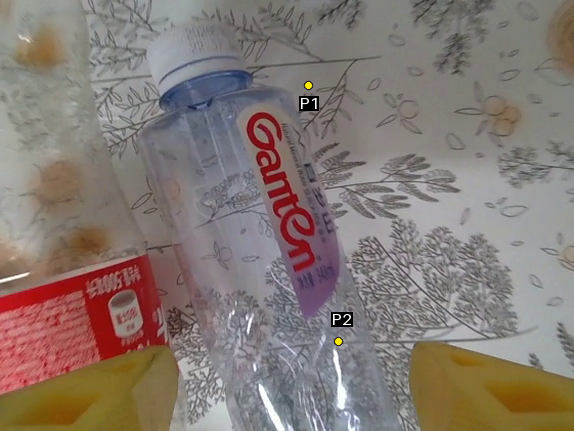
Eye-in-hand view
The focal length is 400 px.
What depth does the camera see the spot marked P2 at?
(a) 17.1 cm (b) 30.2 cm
a
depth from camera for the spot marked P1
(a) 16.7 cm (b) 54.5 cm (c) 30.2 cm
a
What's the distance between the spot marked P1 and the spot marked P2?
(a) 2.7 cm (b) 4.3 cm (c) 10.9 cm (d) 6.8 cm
c
